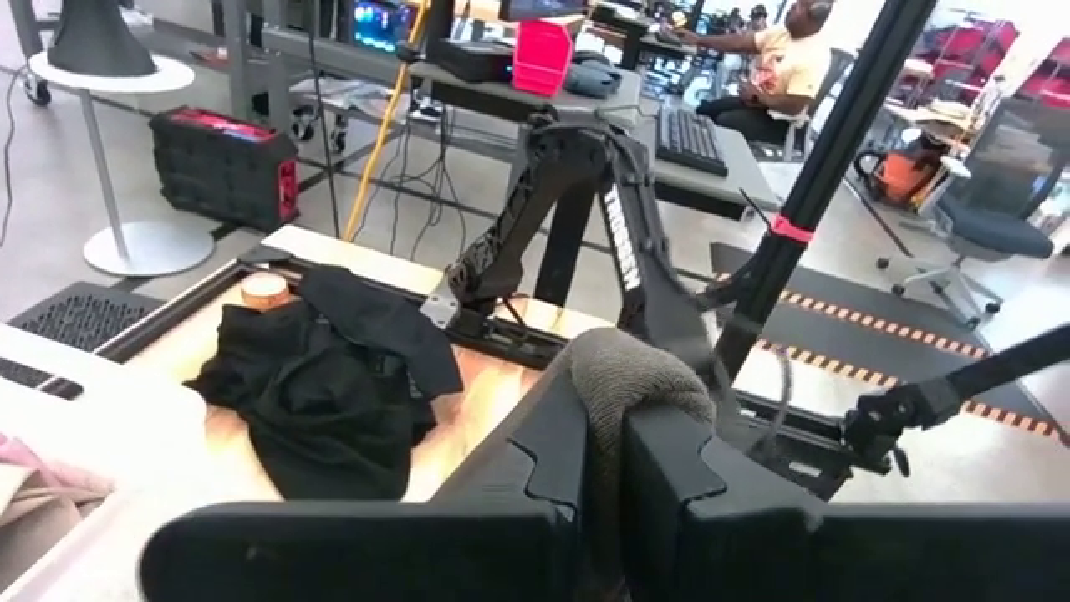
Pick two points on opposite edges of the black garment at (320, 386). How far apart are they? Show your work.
Actual size ≈ 23.9 cm
Edge pixels: (270, 477), (376, 289)
Size in the image = √((376 - 270)² + (477 - 289)²) = 216 px
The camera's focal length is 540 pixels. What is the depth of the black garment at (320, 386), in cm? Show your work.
Distance from the camera = focal length · actual size / size in the image = 540 · 23.9 / 216 = 59.8 cm
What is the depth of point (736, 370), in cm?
74.2
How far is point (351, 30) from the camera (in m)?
2.598
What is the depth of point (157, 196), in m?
2.368
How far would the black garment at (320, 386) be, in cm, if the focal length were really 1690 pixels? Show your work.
Distance from the camera = focal length · actual size / size in the image = 1690 · 23.9 / 216 = 187.0 cm
